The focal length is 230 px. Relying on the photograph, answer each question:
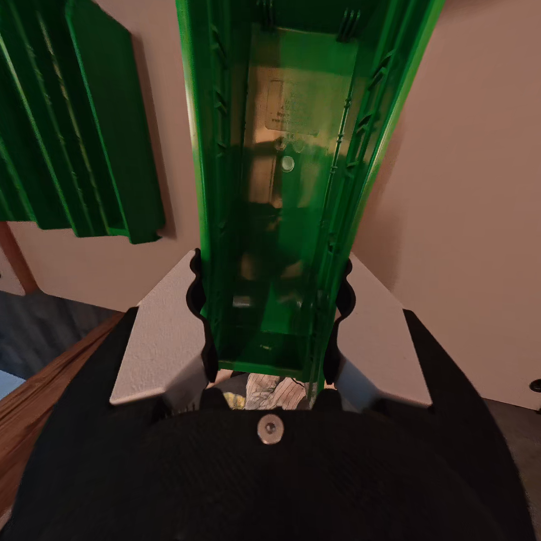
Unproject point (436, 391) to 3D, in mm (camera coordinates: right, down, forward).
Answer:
(45, 32, 61)

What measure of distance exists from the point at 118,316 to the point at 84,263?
603 millimetres

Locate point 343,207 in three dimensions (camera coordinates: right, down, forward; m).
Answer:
(0.044, -0.037, 0.135)

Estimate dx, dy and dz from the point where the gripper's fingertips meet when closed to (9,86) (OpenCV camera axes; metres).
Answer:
(-0.361, -0.240, 0.161)

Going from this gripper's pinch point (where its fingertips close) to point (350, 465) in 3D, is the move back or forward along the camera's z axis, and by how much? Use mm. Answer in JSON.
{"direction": "back", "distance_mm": 108}

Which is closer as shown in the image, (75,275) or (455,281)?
(455,281)

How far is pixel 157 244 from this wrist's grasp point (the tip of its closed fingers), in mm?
385

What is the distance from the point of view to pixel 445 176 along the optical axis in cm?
30.1

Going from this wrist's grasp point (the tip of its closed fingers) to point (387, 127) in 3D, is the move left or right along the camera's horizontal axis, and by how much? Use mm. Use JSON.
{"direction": "right", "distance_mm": 51}

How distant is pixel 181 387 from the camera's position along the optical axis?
0.065 m

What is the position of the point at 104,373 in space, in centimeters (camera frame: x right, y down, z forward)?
(-4.7, 2.9, 6.4)

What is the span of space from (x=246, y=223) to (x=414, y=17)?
144 millimetres

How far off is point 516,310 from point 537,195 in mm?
178

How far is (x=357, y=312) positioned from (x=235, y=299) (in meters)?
0.149

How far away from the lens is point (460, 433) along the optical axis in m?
0.053

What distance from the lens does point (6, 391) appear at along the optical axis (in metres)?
2.572

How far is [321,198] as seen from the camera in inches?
7.33

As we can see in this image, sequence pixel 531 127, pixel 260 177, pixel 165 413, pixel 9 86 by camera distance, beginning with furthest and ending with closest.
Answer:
pixel 9 86 > pixel 531 127 > pixel 260 177 > pixel 165 413

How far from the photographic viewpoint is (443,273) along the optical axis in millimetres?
357

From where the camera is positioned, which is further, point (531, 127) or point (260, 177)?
point (531, 127)

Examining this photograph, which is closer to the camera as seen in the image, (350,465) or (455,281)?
(350,465)

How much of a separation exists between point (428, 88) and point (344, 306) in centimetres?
32.1

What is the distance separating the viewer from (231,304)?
21.2 cm

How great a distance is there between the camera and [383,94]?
0.108 metres

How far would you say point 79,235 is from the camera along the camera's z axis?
0.364m

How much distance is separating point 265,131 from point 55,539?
0.673ft

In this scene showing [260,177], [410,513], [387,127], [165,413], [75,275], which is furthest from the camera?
[75,275]
